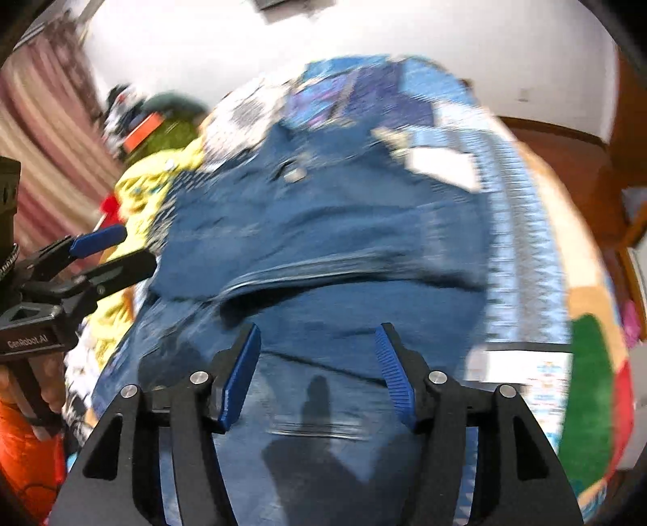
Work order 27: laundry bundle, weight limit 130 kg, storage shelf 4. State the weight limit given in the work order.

The weight limit is 130 kg.

Say how far the spot at (324, 227) is from the yellow garment at (142, 190). Report lengths in cm.

57.5 centimeters

What depth would a depth sensor at the camera report for the spot at (129, 155)? Report lengths in cm.

125.8 centimeters

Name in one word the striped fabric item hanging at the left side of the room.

Curtain

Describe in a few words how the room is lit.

Bright, with visible gripper shadows

Which is nearer to us in this shot, the yellow garment at (142, 190) or the spot at (324, 227)?

The spot at (324, 227)

Depth reading at the spot at (468, 96)? Report lengths in cm.

44.4 centimeters

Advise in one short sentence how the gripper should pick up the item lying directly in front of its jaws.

Pinch a raised fold of the fabric firmly and lift it slowly so the layers underneath stay put.

